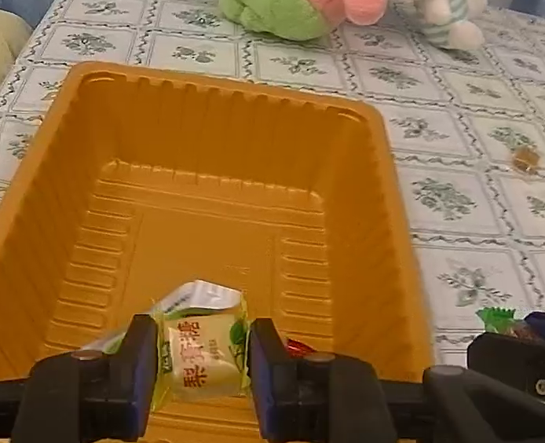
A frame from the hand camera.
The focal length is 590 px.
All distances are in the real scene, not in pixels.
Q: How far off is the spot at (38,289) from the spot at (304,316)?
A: 6.0 inches
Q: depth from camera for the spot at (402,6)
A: 29.0 inches
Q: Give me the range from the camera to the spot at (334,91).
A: 20.9 inches
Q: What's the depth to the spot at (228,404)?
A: 11.5 inches
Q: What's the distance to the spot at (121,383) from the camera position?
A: 3.9 inches
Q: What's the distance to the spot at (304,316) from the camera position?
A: 13.6 inches
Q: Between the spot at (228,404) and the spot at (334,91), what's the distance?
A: 13.0 inches
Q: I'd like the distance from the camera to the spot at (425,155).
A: 19.1 inches
